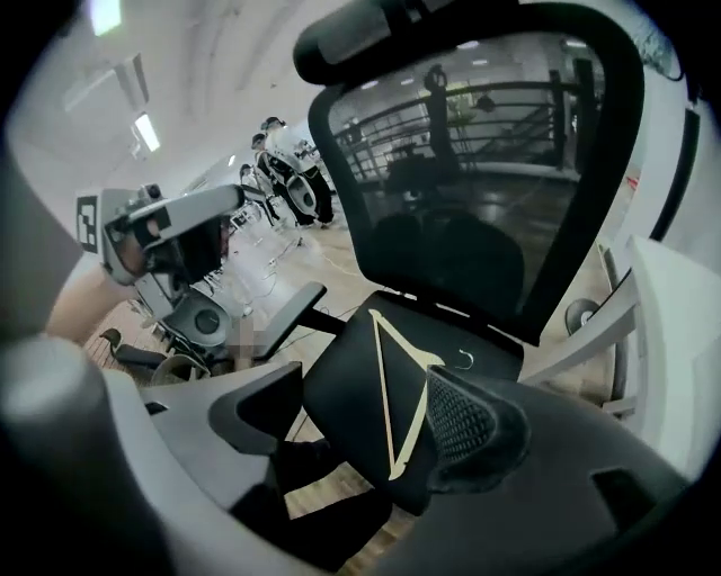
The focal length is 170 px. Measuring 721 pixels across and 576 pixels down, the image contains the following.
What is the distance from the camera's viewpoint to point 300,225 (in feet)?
10.028

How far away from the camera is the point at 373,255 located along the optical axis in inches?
16.56

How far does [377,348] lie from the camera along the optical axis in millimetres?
446

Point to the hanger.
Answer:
[382, 393]

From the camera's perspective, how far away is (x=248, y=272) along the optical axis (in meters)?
2.781

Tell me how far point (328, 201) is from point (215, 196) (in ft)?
7.996

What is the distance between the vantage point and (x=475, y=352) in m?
0.344

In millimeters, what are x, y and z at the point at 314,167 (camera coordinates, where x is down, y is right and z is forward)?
(-1413, -562, 1847)

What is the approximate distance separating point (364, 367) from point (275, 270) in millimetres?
2303

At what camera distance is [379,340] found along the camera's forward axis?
18.13 inches

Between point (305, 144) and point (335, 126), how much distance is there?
6.376 feet

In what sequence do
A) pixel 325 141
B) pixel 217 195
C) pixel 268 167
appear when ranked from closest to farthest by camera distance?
pixel 217 195 → pixel 325 141 → pixel 268 167

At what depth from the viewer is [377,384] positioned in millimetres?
382

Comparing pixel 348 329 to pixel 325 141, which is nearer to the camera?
pixel 325 141

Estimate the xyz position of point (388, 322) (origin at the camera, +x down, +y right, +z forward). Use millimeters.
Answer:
(117, 79, 485)

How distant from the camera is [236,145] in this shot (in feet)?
11.562

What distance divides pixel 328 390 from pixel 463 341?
37.3 centimetres
